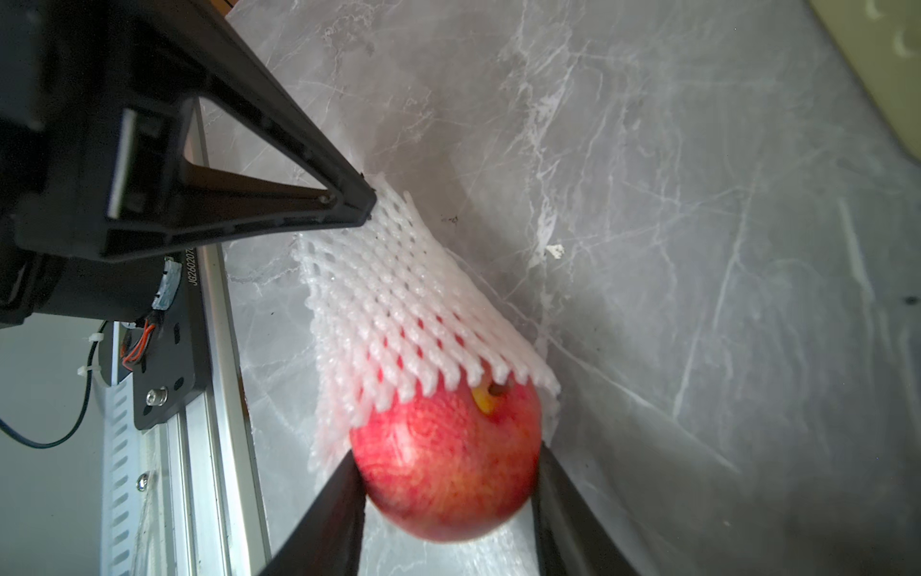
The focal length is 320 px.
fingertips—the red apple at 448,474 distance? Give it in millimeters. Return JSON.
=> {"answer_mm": 17}
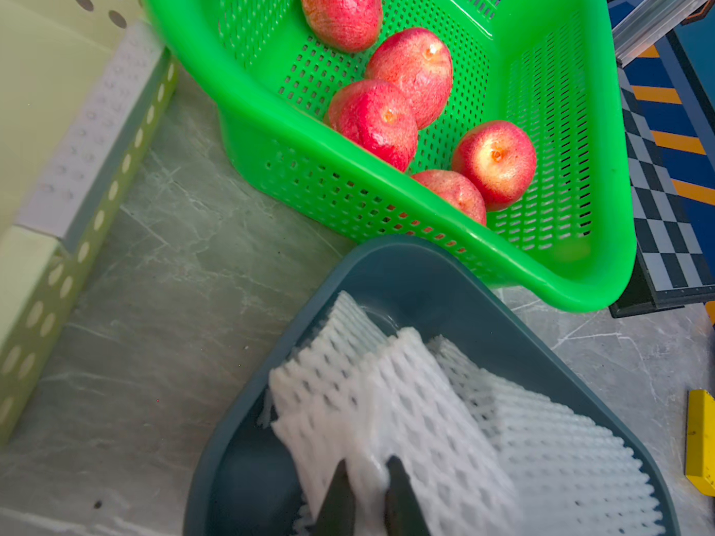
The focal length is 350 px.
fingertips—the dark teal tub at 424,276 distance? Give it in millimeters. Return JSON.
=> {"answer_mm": 108}
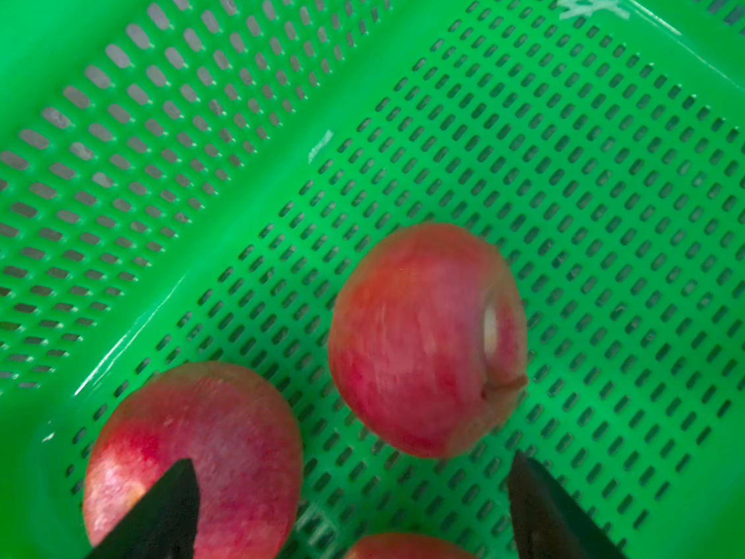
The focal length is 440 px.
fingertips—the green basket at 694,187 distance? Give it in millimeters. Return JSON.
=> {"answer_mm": 166}
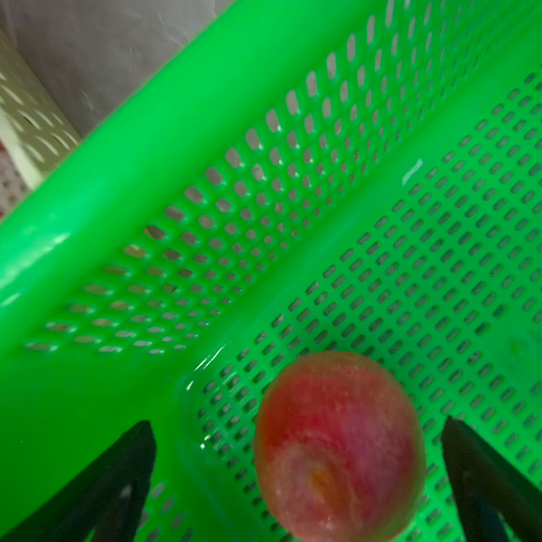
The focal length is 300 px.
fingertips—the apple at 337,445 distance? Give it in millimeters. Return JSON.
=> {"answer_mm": 12}
